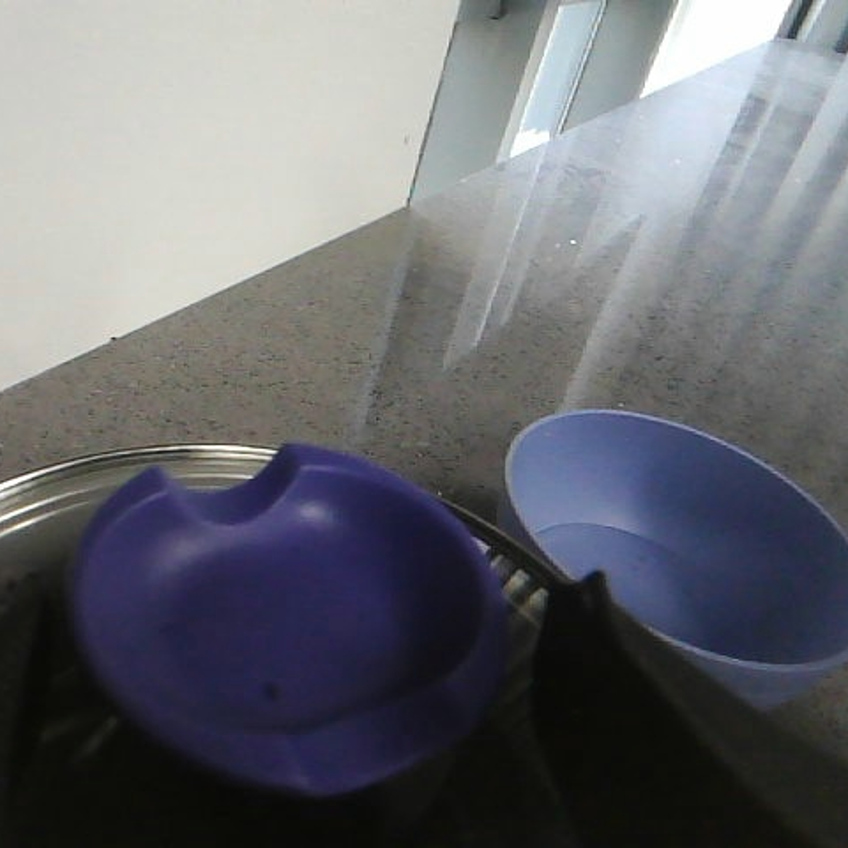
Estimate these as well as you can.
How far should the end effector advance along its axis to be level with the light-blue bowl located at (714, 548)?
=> Roughly 262 millimeters
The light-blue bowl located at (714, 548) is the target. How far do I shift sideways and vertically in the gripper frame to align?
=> 199 millimeters to the right, then 144 millimeters down
